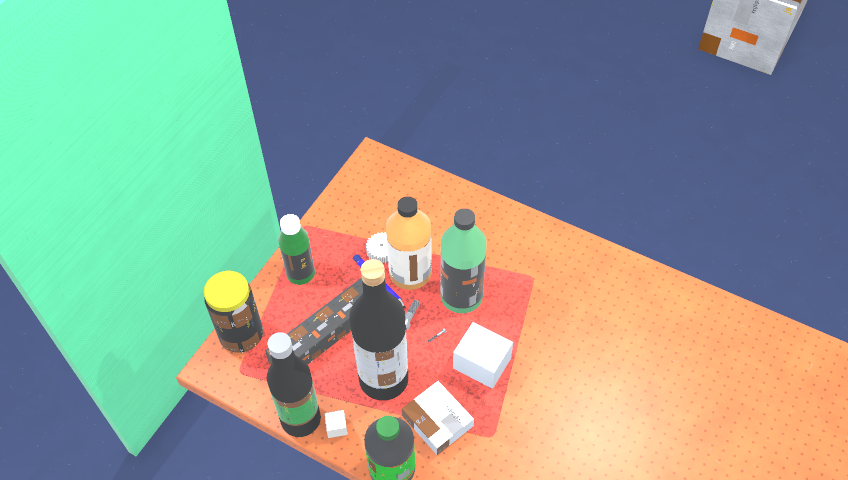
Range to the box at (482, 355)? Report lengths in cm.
140
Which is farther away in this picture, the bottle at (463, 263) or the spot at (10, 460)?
spot at (10, 460)
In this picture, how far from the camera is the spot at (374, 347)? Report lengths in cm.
129
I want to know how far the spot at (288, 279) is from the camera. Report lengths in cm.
155
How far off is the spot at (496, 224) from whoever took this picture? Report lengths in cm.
161
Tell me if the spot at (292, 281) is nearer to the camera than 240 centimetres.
yes
